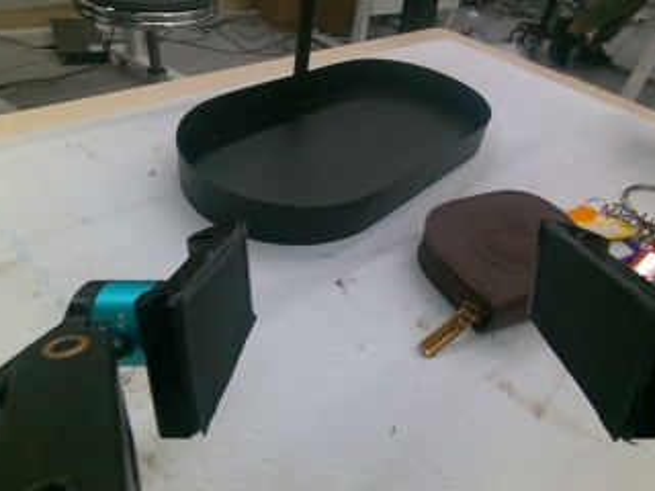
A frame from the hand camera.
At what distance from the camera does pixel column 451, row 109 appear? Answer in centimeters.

43.5

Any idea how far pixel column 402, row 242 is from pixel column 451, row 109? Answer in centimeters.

21.2

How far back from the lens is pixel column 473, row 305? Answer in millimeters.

230

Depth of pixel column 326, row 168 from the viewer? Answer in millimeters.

341

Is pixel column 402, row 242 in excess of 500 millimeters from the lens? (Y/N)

N

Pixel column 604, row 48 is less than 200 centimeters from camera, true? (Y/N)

N

